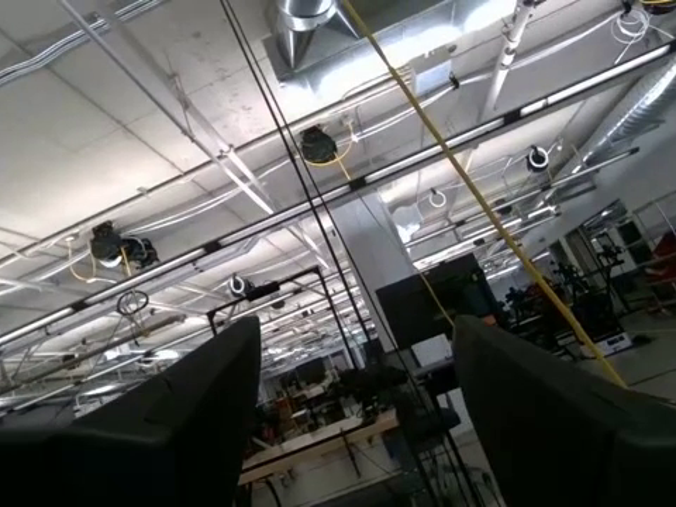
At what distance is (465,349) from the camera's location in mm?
101

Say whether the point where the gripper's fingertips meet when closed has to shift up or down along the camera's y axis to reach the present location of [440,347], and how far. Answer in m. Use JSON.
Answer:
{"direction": "down", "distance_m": 0.504}

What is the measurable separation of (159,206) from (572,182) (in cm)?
496.6

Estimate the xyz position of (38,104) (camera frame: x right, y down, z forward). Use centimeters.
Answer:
(-175.9, -87.3, 255.2)

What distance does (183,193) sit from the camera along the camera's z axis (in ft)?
12.961

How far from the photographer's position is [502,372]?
85mm

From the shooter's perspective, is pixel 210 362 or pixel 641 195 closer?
pixel 210 362

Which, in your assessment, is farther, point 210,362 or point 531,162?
point 531,162

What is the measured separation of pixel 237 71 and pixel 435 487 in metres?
2.733

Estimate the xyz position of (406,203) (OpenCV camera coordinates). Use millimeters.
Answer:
(791, -586, 5396)

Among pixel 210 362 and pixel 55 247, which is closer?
pixel 210 362

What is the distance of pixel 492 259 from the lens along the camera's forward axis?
17.749 ft

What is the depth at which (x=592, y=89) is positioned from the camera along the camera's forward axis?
132.97 inches

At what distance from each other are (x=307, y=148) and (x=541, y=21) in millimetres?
2172

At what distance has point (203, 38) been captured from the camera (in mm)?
2577

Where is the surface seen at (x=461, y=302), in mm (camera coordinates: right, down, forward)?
(670, 267, 2528)

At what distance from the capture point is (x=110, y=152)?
3148 millimetres

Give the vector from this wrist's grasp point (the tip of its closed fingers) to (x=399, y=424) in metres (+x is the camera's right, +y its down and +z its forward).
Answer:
(0.299, 0.840, 2.178)

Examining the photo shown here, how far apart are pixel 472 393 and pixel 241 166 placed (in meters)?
3.500

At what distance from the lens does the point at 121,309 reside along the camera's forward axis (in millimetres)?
4212

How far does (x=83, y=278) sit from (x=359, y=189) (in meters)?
2.777

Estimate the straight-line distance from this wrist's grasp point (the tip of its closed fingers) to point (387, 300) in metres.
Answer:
2.536

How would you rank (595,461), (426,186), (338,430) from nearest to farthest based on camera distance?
(595,461) → (338,430) → (426,186)

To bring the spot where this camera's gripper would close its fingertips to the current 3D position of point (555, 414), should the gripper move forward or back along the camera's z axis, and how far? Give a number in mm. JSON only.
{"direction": "back", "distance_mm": 39}

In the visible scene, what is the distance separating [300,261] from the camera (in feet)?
17.955

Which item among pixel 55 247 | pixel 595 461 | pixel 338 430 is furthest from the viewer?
pixel 55 247

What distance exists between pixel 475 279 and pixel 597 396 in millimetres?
2561
